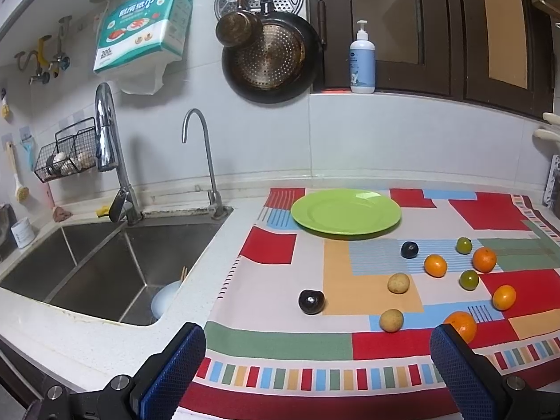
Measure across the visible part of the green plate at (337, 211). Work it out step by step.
Real size ≈ 21.7 cm
Edge pixels: (290, 211), (400, 211)
Apparent size = 400 - 290 = 110 px
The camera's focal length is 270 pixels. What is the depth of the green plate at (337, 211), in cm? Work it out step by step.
Distance from the camera = focal length × real size / apparent size = 270 × 21.7 / 110 = 53.3 cm
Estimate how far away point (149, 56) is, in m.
0.39
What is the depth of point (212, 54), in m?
0.49
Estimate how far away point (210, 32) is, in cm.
45.4
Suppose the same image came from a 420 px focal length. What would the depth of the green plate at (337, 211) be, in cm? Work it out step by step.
Distance from the camera = focal length × real size / apparent size = 420 × 21.7 / 110 = 82.9 cm
